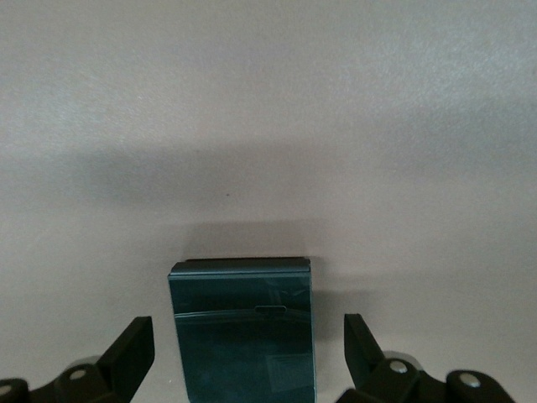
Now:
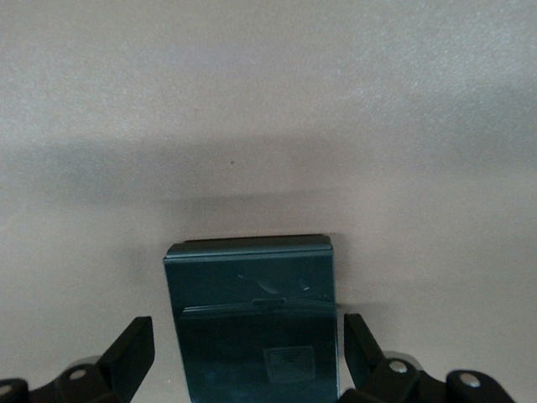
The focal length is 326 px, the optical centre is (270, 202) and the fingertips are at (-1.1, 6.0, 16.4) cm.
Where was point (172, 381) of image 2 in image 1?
[173, 381]
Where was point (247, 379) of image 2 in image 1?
[237, 381]
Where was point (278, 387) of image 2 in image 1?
[264, 389]
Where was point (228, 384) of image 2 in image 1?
[221, 385]
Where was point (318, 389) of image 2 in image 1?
[300, 390]
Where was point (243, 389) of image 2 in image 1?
[234, 389]
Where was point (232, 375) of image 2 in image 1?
[224, 377]
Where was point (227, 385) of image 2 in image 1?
[220, 386]
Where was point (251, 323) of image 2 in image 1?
[242, 330]
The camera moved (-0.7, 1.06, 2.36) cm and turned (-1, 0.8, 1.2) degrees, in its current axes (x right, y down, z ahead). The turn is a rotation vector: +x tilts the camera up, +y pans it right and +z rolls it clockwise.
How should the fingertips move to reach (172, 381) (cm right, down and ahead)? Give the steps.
Match in image 1: (173, 381)
Lens distortion: small
With the camera's turn undone = (173, 381) rotated by (1, -0.8, -1.2) degrees = (173, 376)
Parallax in y = 376 - 381 = -5 px, too small to triangulate
Depth ≈ 17.1 cm
Right of the camera = (x - centre x) * depth / focal length = (172 - 270) * 17.1 / 326 = -5.1 cm
Down from the camera = (y - centre y) * depth / focal length = (381 - 202) * 17.1 / 326 = 9.4 cm
From the fingertips = (right, down, depth) - fingertips = (-5.1, 9.4, 17.1) - (-1.1, 6.0, 16.4) = (-4.0, 3.4, 0.7) cm
Is that point where the fingertips would close? no
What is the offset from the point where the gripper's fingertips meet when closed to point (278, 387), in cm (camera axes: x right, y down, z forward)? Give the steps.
Match in image 1: (264, 389)
Lens distortion: small
With the camera's turn undone = (264, 389) rotated by (1, -0.8, -1.2) degrees = (263, 382)
Parallax in x = 263 - 278 = -15 px
Pixels from centre = 263 - 270 = -7 px
Depth = (focal length * move right - pixels from centre * move ahead) / parallax = (326 * (-0.7) - (-7) * 2.36) / (-15) = (-228.2 - (-16.52)) / (-15) = -211.68 / (-15) = 14.1 cm
Right of the camera = (x - centre x) * depth / focal length = (278 - 270) * 14.1 / 326 = 0.3 cm
Down from the camera = (y - centre y) * depth / focal length = (387 - 202) * 14.1 / 326 = 8.0 cm
From the fingertips = (right, down, depth) - fingertips = (0.3, 8.0, 14.1) - (-1.1, 6.0, 16.4) = (1.4, 2.0, -2.3) cm
Is that point where the fingertips would close? no
